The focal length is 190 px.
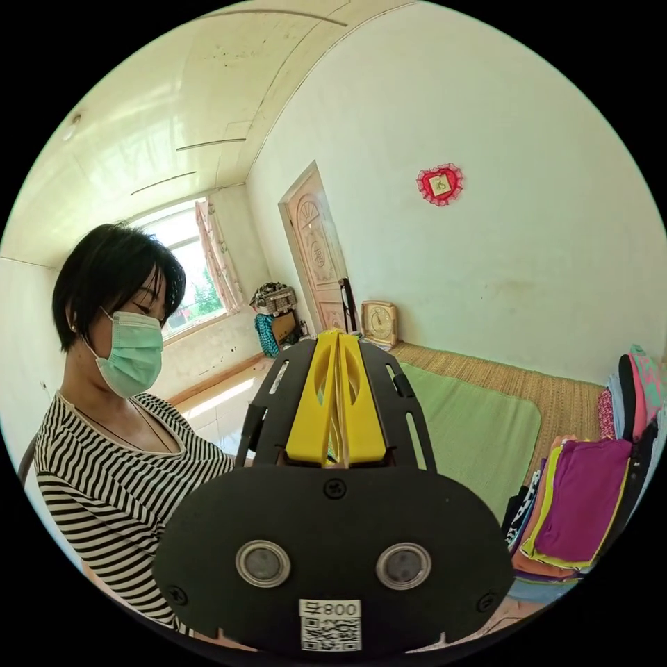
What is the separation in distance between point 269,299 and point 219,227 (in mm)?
1878

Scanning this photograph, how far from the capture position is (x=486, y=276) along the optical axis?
87.9 cm

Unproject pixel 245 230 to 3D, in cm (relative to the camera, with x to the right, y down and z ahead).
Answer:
(-174.9, -213.2, 321.7)

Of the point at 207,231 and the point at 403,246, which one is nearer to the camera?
the point at 403,246

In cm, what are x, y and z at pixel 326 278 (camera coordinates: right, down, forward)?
(-10.8, -76.5, 236.8)

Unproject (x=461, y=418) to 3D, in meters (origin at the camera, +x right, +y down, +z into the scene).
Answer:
(0.617, 0.383, 0.792)

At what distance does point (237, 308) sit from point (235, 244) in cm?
123.7

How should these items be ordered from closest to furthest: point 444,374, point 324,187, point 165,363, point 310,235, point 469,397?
point 469,397, point 444,374, point 324,187, point 310,235, point 165,363

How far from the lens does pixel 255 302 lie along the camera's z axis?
2.969 m

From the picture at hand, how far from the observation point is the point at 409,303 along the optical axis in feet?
4.698

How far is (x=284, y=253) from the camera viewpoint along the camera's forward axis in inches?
113.34

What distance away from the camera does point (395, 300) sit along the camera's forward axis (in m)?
1.533

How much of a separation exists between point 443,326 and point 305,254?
2.060 m

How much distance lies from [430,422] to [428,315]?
2.599 feet

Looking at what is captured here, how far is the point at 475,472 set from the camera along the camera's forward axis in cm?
53.0

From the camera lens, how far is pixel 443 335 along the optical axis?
4.254 ft

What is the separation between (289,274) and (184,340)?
91.73 inches

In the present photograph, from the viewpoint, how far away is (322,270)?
2.376m

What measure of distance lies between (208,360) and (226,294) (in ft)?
4.347

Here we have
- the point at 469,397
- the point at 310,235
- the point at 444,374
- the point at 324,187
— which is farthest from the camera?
the point at 310,235

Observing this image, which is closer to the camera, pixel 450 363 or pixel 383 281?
pixel 450 363

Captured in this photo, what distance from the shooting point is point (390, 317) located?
156.7cm
